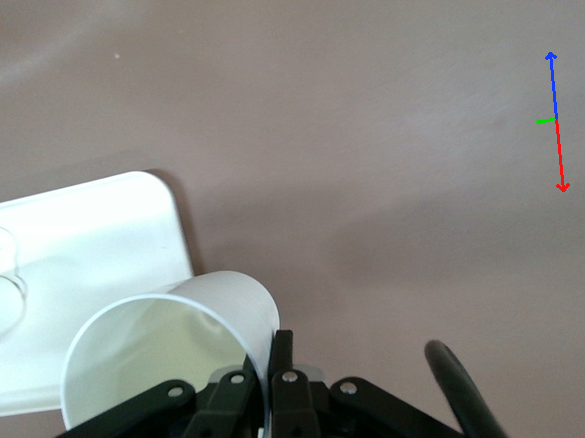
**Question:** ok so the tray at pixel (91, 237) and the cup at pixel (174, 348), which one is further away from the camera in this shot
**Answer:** the tray

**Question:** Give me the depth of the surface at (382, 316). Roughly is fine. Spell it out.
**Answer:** thirty-two centimetres

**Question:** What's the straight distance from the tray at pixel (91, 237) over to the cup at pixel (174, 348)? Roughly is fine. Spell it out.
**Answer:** twenty-two centimetres

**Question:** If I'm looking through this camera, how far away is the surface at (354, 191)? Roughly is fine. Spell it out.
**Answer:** thirty-one centimetres

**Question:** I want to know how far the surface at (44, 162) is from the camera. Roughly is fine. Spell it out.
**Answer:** thirty-four centimetres

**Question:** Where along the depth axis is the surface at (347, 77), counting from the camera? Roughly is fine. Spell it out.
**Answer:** twenty-nine centimetres

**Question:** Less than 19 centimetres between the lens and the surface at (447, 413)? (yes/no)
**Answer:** no

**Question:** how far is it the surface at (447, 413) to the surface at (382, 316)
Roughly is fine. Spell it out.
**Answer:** eleven centimetres

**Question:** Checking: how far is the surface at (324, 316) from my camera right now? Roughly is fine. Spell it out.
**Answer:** thirty-three centimetres

